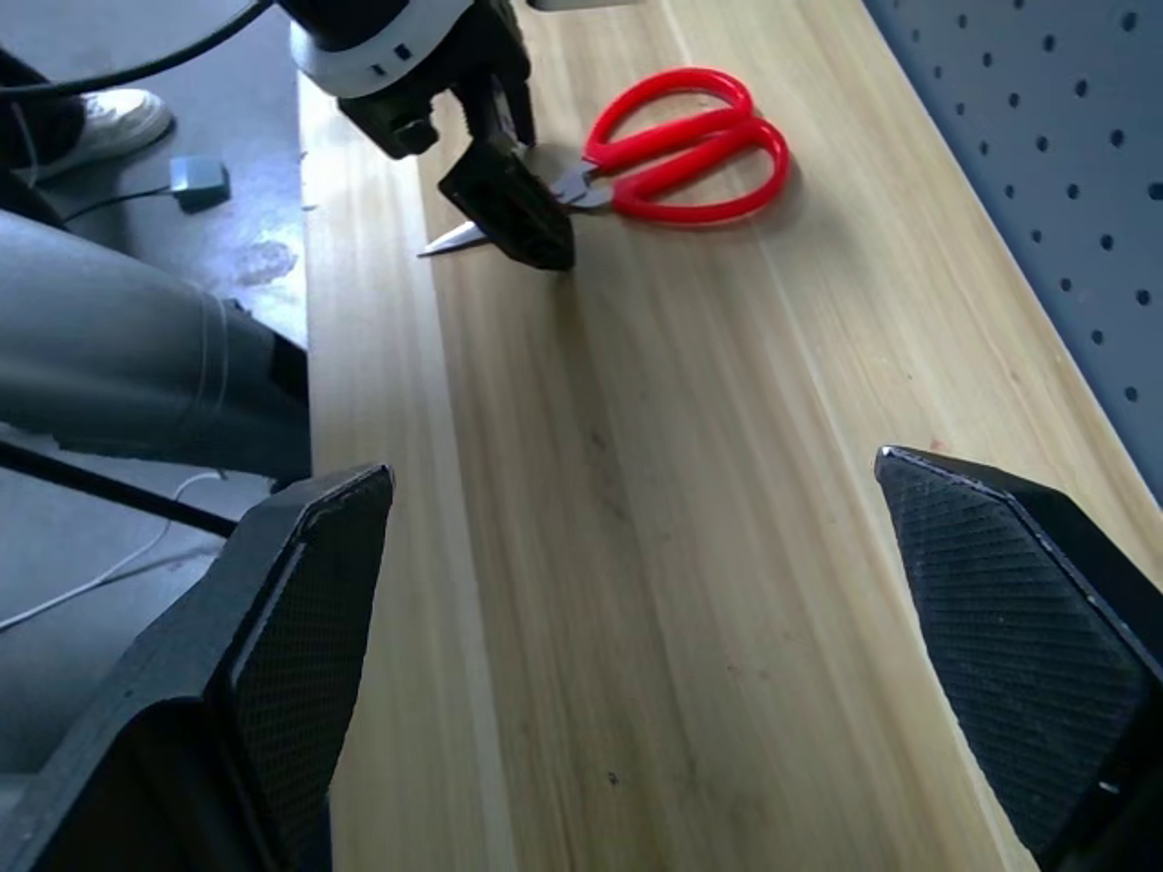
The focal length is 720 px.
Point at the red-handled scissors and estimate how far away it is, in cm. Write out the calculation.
Location: (716, 135)
Opposite edges: (593, 131), (789, 163)
Apparent size = √((789 - 593)² + (163 - 131)²) = 199 px
Actual size ≈ 8.8 cm
Depth = focal length · actual size / apparent size = 720 · 8.8 / 199 = 31.8 cm
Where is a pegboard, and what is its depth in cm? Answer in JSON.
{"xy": [1040, 91], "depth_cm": 27.0}
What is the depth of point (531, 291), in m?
0.290
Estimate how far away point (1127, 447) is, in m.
0.257
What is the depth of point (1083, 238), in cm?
26.1
